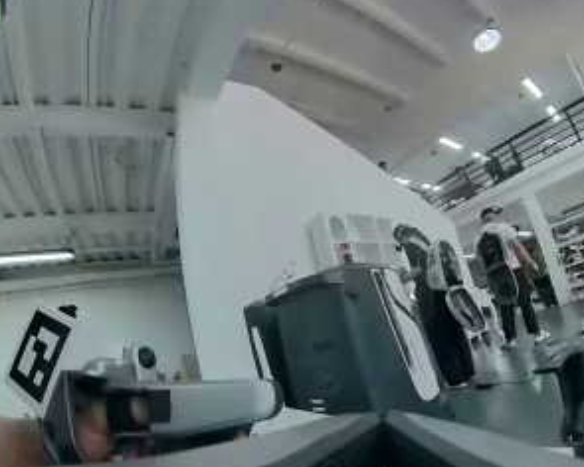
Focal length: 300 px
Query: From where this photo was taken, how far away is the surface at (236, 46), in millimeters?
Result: Close to 1660 millimeters.
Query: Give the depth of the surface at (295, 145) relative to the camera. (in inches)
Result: It's 139.1 inches away.
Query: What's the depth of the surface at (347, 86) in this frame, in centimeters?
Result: The surface at (347, 86) sits about 664.7 centimeters away.
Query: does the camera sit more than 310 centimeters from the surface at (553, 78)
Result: Yep.
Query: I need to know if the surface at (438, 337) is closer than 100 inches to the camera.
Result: Yep.
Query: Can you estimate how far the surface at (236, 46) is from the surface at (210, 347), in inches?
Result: 63.6 inches
